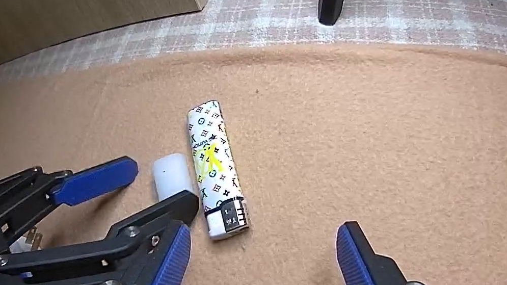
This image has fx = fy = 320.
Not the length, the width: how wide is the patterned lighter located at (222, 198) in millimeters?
It's about 22 mm across.
